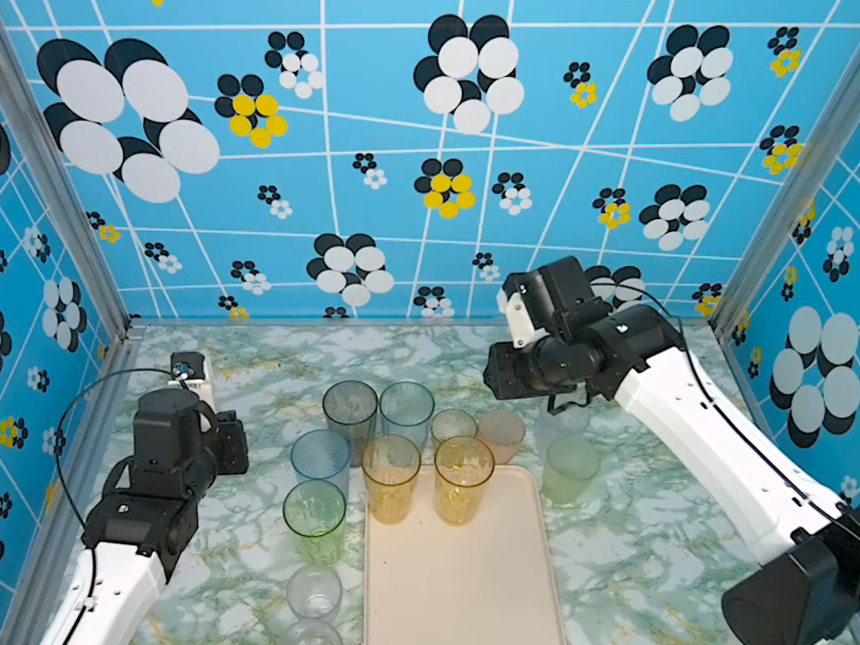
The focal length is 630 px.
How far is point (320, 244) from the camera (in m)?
1.135
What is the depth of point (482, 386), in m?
1.134
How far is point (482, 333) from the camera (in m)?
1.210
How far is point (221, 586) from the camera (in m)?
0.903
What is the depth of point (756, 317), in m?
1.174
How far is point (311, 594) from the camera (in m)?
0.890
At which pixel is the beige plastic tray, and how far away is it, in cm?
(461, 624), 85.7 cm
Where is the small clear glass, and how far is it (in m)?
(314, 590), 0.890 m
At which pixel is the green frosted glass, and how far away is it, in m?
(565, 484), 0.977 m
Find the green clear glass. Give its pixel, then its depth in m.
(314, 521), 0.836 m
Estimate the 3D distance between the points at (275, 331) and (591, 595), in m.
0.722
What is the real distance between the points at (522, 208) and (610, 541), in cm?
56.4
